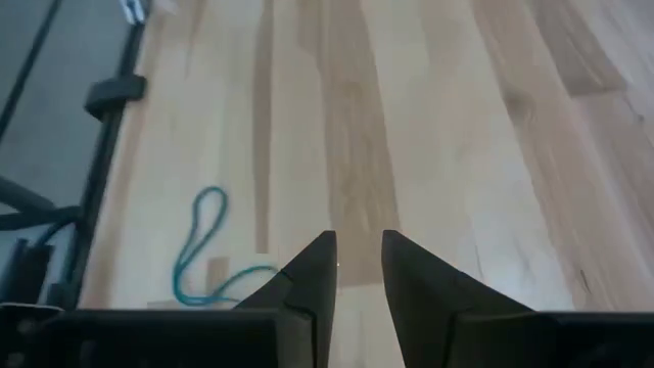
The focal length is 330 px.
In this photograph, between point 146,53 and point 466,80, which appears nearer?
point 466,80

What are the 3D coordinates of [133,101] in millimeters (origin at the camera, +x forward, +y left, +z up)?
(309, 182, 79)

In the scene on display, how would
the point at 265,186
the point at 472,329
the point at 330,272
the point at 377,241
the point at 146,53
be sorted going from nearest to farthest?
the point at 472,329 → the point at 330,272 → the point at 377,241 → the point at 265,186 → the point at 146,53

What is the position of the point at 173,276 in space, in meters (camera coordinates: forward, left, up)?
(0.231, 0.108, -0.063)

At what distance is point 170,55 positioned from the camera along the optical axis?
1.071ft

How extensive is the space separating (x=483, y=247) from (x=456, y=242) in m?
0.02

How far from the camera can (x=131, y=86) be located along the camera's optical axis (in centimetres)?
30.9

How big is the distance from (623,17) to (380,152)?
21.4 centimetres

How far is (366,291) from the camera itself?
0.673 ft

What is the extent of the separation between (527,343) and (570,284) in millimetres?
188

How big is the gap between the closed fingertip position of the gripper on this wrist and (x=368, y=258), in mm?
109

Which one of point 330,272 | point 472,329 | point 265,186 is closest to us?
point 472,329

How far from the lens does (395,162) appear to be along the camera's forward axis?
237 millimetres

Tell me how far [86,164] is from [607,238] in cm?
39.5

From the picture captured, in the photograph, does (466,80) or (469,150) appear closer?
(469,150)

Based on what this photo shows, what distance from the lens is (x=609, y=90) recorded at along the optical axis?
230mm

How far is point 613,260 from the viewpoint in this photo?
188mm

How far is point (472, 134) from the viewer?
23.5 centimetres

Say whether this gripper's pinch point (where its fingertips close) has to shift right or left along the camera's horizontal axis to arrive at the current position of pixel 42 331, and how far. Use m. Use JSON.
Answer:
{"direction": "left", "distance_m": 0.042}

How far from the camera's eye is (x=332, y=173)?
0.24m

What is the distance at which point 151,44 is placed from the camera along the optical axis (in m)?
0.34

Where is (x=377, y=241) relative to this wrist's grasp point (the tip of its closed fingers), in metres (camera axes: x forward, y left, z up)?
(0.107, -0.022, -0.018)

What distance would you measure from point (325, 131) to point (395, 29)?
0.12 meters

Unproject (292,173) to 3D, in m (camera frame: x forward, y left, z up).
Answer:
(0.248, 0.026, 0.010)

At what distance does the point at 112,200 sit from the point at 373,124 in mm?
217

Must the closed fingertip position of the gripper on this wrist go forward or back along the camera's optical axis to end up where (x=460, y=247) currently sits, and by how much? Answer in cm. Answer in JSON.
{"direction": "forward", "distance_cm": 9.6}

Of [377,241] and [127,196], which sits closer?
[377,241]
